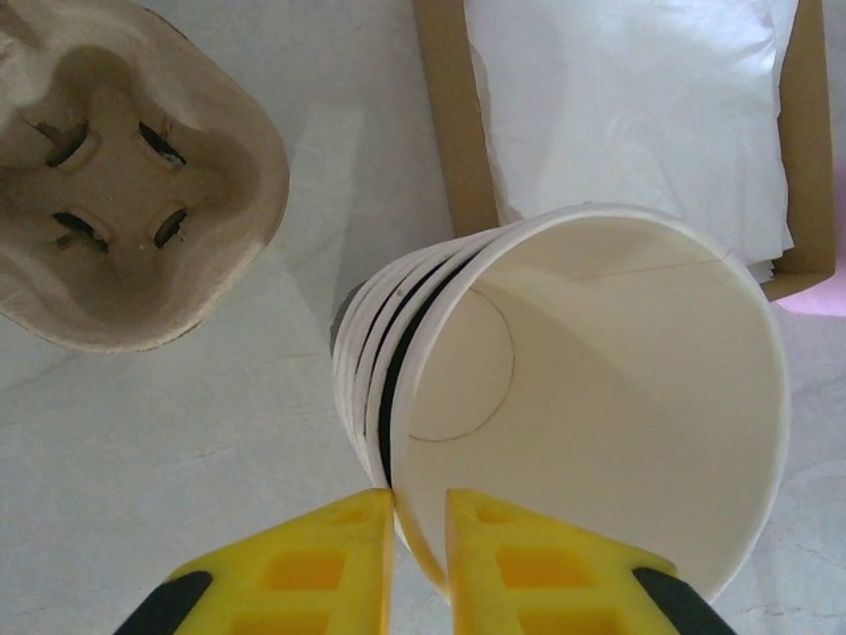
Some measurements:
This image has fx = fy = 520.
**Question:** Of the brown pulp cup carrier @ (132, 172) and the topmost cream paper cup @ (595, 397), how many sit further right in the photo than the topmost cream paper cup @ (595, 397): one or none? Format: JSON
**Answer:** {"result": "none"}

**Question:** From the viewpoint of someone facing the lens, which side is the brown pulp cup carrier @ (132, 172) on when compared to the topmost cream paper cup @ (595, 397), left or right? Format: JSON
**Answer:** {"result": "right"}

